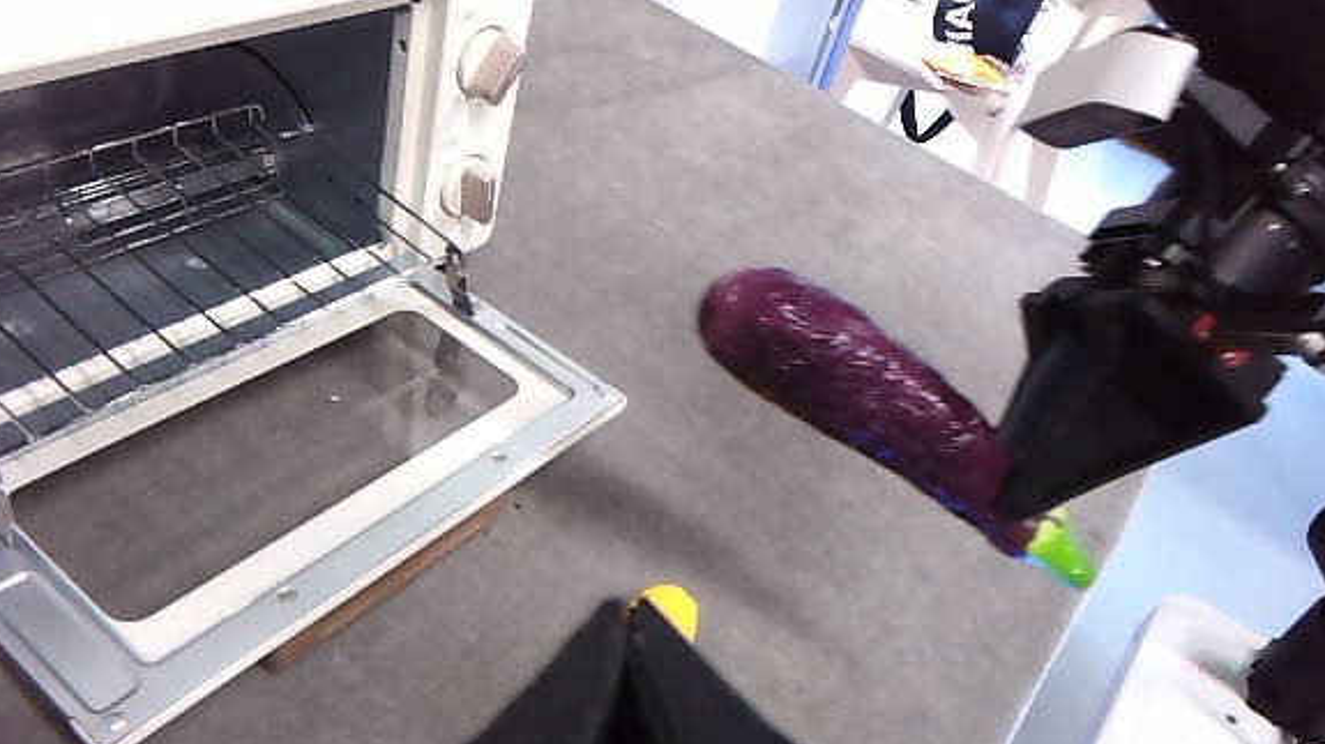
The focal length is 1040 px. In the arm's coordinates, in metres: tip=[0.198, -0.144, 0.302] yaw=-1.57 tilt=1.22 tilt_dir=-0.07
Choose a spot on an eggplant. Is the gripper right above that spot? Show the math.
Eggplant: at (862, 399)
Spot straight below the gripper: below the picture
Error right in the picture ≈ 0.103 m
Error up in the picture ≈ 0.203 m
Picture right, in the arm's axes = (cos(yaw), sin(yaw)) = (cos(-1.57), sin(-1.57)) = (0.001, -1.000)
Picture up, in the arm's axes = (-sin(yaw), cos(yaw)) = (1.000, 0.001)
Move = error right · picture right + error up · picture up = 0.103 · (0.001, -1.000) + 0.203 · (1.000, 0.001) = (0.203, -0.103) m
Goal = tip + move = (0.198, -0.144) + (0.203, -0.103) = (0.401, -0.247) m
Distance to move = √(0.203² + (-0.103)²) = 0.228 m
Lined up (within 0.02 m)? 0.228 ≥ 0.02, so no
